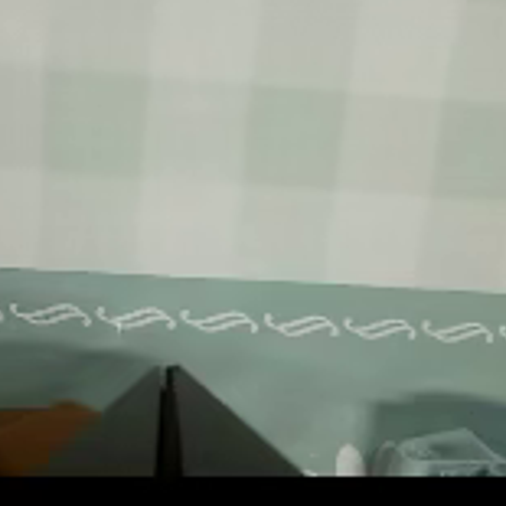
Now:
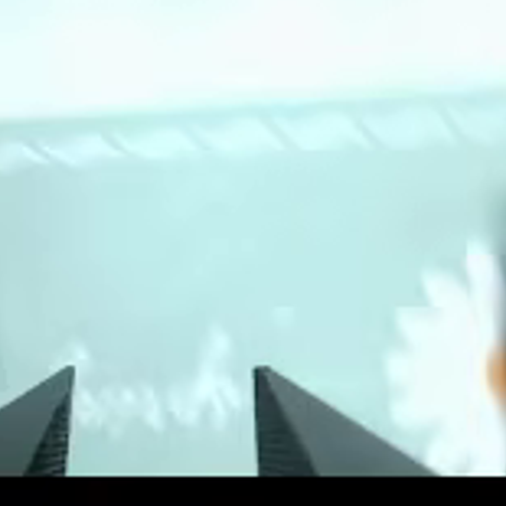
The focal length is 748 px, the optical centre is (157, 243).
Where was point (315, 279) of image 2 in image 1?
hidden
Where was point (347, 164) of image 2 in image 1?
[222, 347]
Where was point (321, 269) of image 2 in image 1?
hidden
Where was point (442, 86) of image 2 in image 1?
[317, 282]
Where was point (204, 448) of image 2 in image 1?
out of view
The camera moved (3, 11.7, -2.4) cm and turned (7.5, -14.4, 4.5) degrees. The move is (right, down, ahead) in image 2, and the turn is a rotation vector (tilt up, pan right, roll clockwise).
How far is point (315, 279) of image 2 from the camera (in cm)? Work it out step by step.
Same point in image 1: hidden, so can't triangulate
Depth by eye: about 33.8 cm
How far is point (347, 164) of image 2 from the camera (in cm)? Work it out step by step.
Same point in image 1: (222, 347)
Lens distortion: small
With the camera's turn undone = (222, 347) rotated by (-7.5, 14.4, -4.5) degrees = (438, 445)
Shift in y = 445 - 164 = 281 px
Pixels from centre = 445 - 243 = 202 px
Depth = (focal length * move down - pixels from centre * move ahead) / shift = (748 * 11.7 - 202 * (-2.4)) / 281 = (8751.6 - (-484.8)) / 281 = 9236.4 / 281 = 32.9 cm
